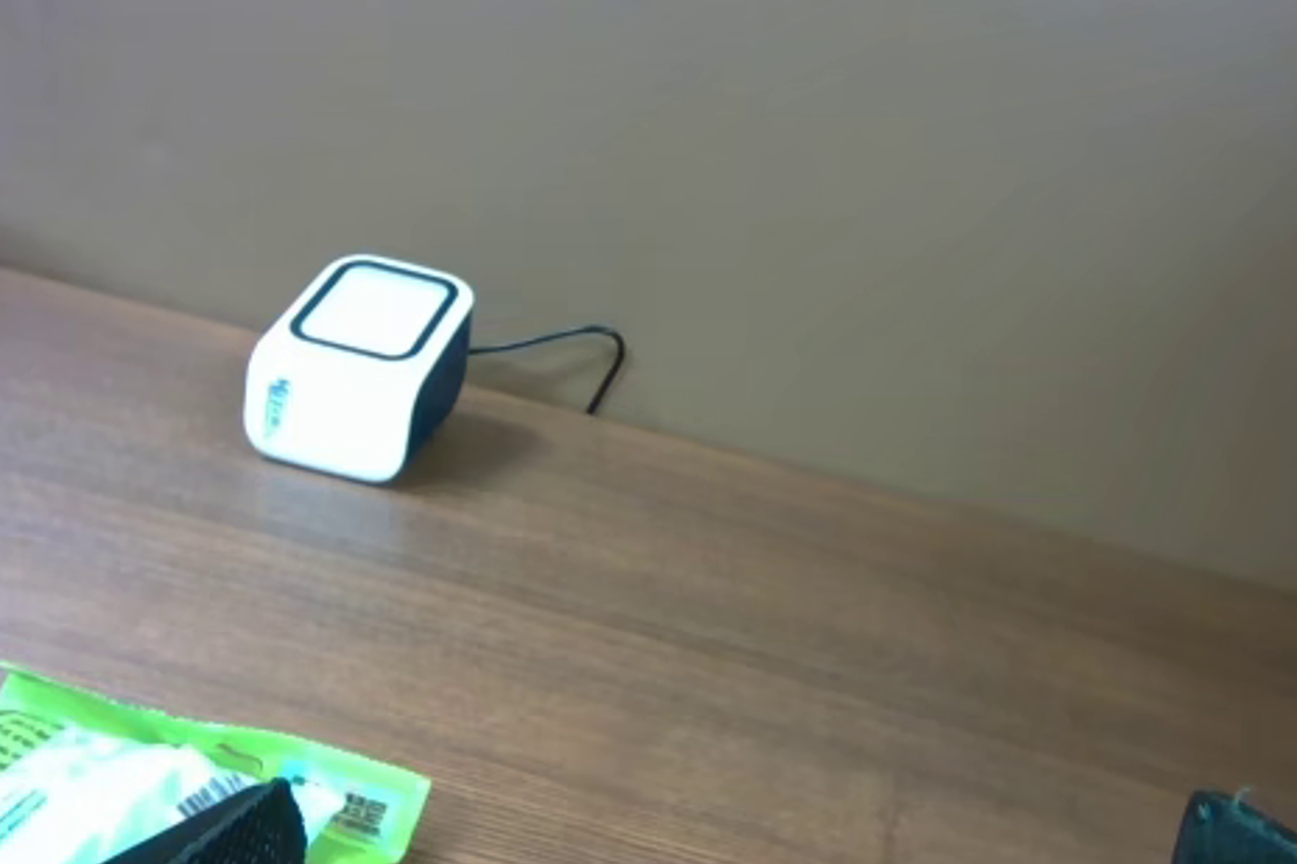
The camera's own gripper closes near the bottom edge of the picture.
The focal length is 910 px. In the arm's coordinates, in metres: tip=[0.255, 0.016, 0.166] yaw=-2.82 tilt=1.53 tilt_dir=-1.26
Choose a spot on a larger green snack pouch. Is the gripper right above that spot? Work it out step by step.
Larger green snack pouch: at (71, 770)
Going straight down, the gripper lands: below the picture
Gap right in the picture: about -0.158 m
Gap up in the picture: about 0.120 m
Picture right, in the arm's axes = (cos(yaw), sin(yaw)) = (cos(-2.82), sin(-2.82)) = (-0.949, -0.316)
Picture up, in the arm's axes = (-sin(yaw), cos(yaw)) = (0.316, -0.949)
Move = gap right * picture right + gap up * picture up = -0.158 * (-0.949, -0.316) + 0.120 * (0.316, -0.949) = (0.188, -0.064) m
Goal = tip + move = (0.255, 0.016) + (0.188, -0.064) = (0.443, -0.048) m
Distance to move = sqrt(0.188^2 + (-0.064)^2) = 0.199 m
Lined up (within 0.02 m)? 0.199 >= 0.02, so no
